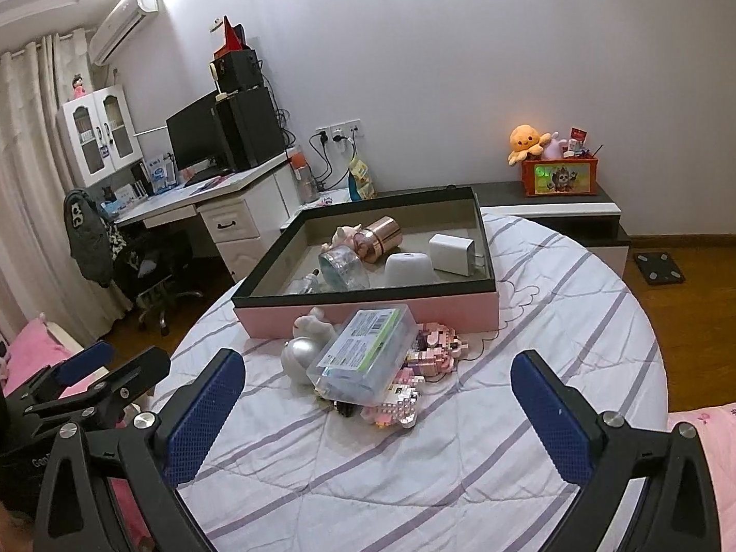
After mirroring the image top-to-bottom, which would appear higher, the white block at pixel (452, 253) or the pink brick model?

the pink brick model

If the copper cylinder at pixel (380, 239) gets picked up only if it is not closer to the camera than the pink brick model, does the copper cylinder at pixel (380, 239) get picked up?

yes

Would it be incorrect to say the silver ball sits farther from the lens than the copper cylinder at pixel (380, 239)?

yes

Rejecting the object shown lower in the frame, which of the white block at pixel (452, 253) or the pink brick model would be chosen?

the white block

Is pulling the white block at pixel (452, 253) to the right in the photo a way to move it away from the silver ball?

yes

